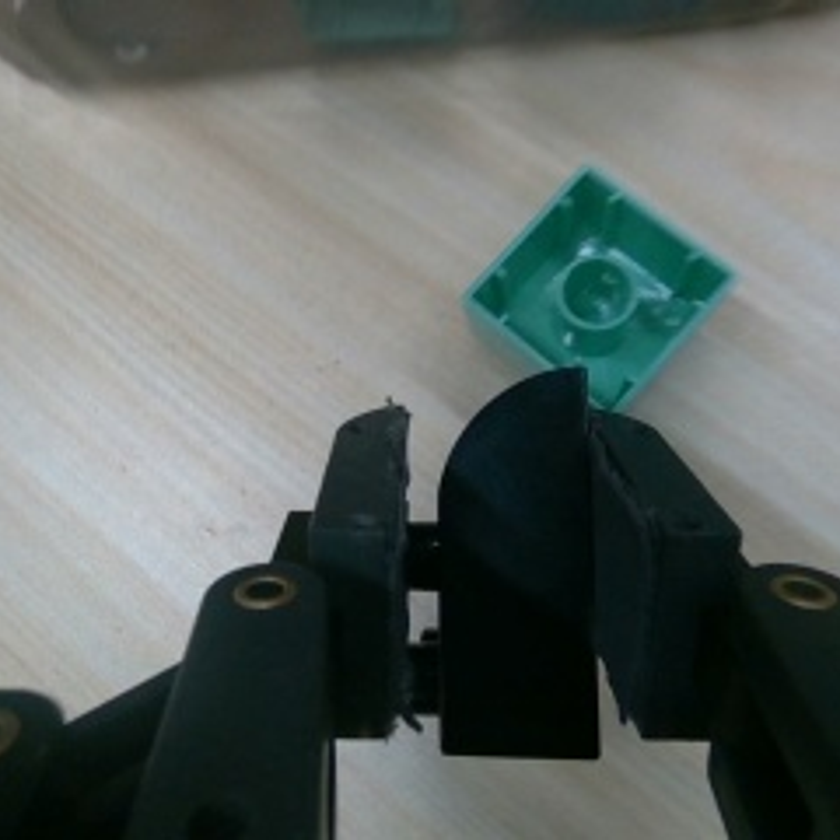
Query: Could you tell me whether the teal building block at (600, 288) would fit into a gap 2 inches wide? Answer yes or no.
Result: yes
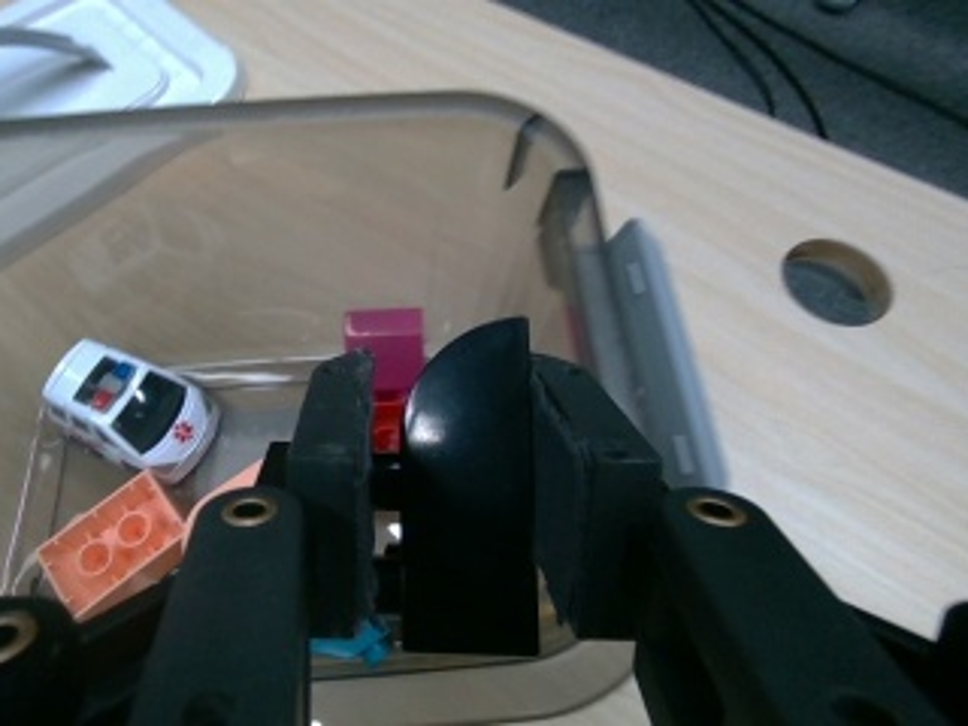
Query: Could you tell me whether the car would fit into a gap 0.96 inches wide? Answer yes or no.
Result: no
